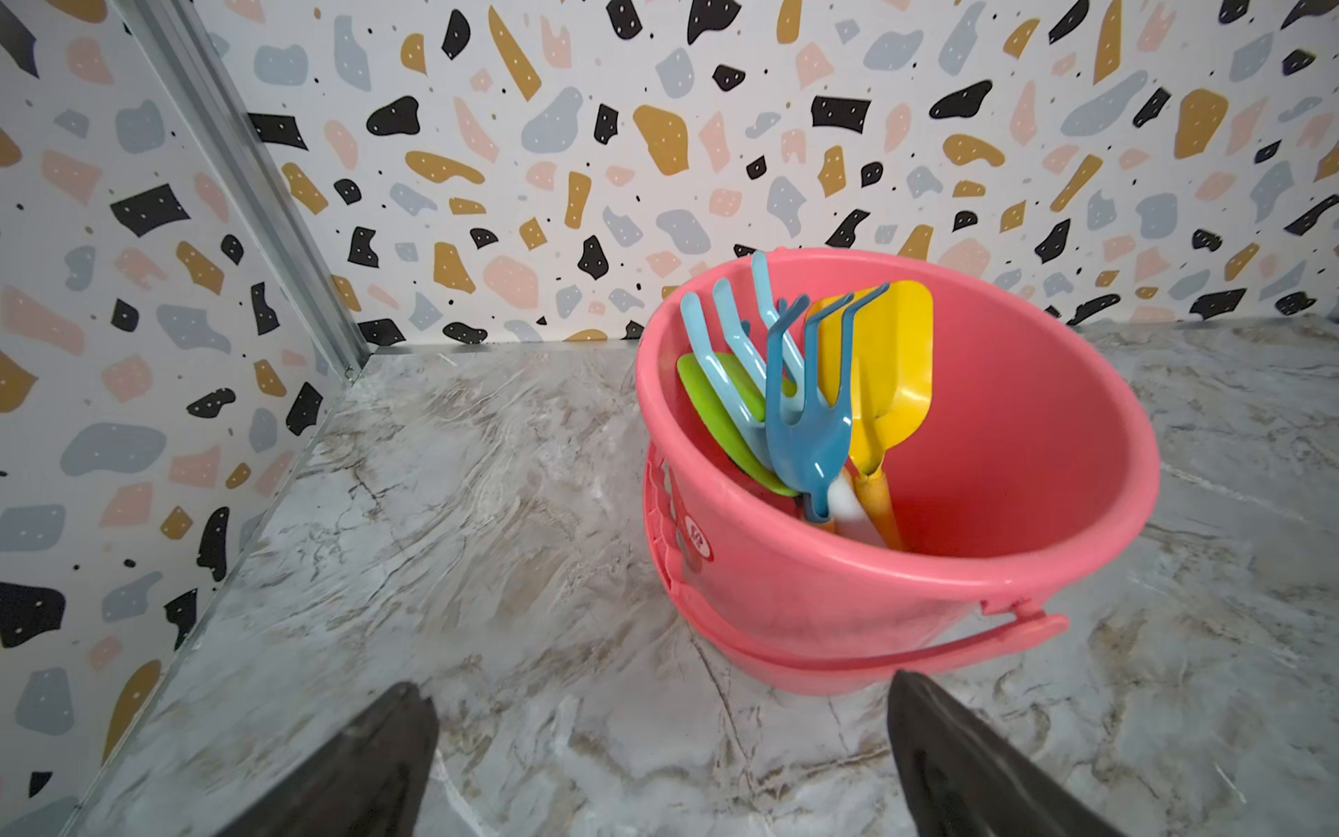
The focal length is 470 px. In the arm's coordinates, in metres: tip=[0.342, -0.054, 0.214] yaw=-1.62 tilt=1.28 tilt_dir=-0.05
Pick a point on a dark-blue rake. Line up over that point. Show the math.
Dark-blue rake: at (805, 428)
Where the gripper would land: below the picture
Offset right in the picture ≈ 0.069 m
Offset up in the picture ≈ 0.130 m
Picture right, in the arm's axes = (cos(yaw), sin(yaw)) = (cos(-1.62), sin(-1.62)) = (-0.049, -0.999)
Picture up, in the arm's axes = (-sin(yaw), cos(yaw)) = (0.999, -0.049)
Move = offset right * picture right + offset up * picture up = 0.069 * (-0.049, -0.999) + 0.130 * (0.999, -0.049) = (0.126, -0.075) m
New position = tip + move = (0.342, -0.054) + (0.126, -0.075) = (0.468, -0.129) m
Distance to move = sqrt(0.126^2 + (-0.075)^2) = 0.147 m
Lined up already (within 0.02 m)? 0.147 >= 0.02, so no
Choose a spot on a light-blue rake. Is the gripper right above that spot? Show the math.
Light-blue rake: at (720, 387)
Where the gripper would land: below the picture
Offset right in the picture ≈ 0.030 m
Offset up in the picture ≈ 0.151 m
Picture right, in the arm's axes = (cos(yaw), sin(yaw)) = (cos(-1.62), sin(-1.62)) = (-0.049, -0.999)
Picture up, in the arm's axes = (-sin(yaw), cos(yaw)) = (0.999, -0.049)
Move = offset right * picture right + offset up * picture up = 0.030 * (-0.049, -0.999) + 0.151 * (0.999, -0.049) = (0.149, -0.037) m
New position = tip + move = (0.342, -0.054) + (0.149, -0.037) = (0.491, -0.091) m
Distance to move = sqrt(0.149^2 + (-0.037)^2) = 0.154 m
Lined up (within 0.02 m)? 0.154 >= 0.02, so no
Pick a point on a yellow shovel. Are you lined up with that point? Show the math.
Yellow shovel: at (895, 376)
Where the gripper would land: below the picture
Offset right in the picture ≈ 0.118 m
Offset up in the picture ≈ 0.156 m
Picture right, in the arm's axes = (cos(yaw), sin(yaw)) = (cos(-1.62), sin(-1.62)) = (-0.049, -0.999)
Picture up, in the arm's axes = (-sin(yaw), cos(yaw)) = (0.999, -0.049)
Move = offset right * picture right + offset up * picture up = 0.118 * (-0.049, -0.999) + 0.156 * (0.999, -0.049) = (0.150, -0.126) m
New position = tip + move = (0.342, -0.054) + (0.150, -0.126) = (0.492, -0.180) m
Distance to move = sqrt(0.150^2 + (-0.126)^2) = 0.196 m
Lined up (within 0.02 m)? 0.196 >= 0.02, so no
